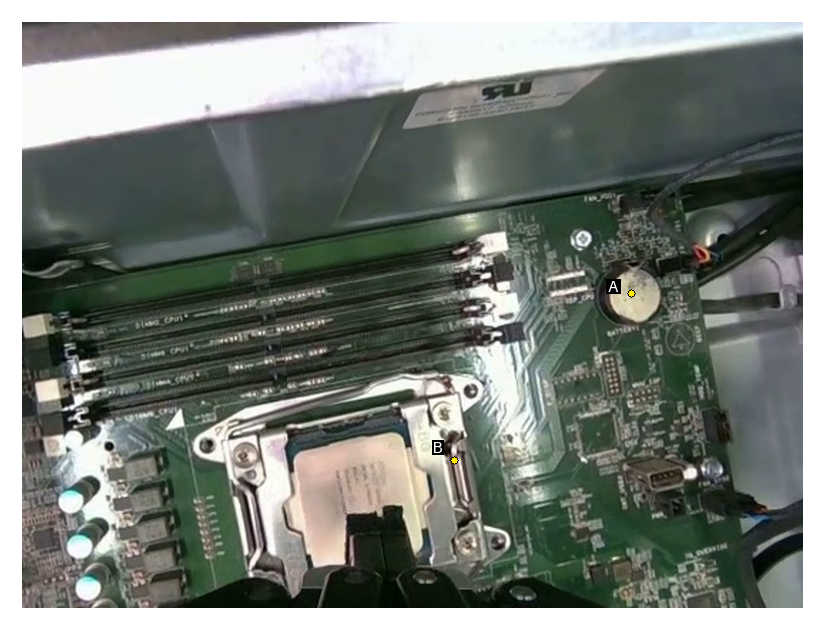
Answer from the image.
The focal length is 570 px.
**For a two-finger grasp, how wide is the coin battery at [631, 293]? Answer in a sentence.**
Edge to edge, the coin battery at [631, 293] spans 24mm.

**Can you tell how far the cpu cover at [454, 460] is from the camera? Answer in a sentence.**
Along the camera's viewing axis, the cpu cover at [454, 460] is 197mm out.

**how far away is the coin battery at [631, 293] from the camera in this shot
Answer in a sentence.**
The camera is separated from the coin battery at [631, 293] by 205mm.

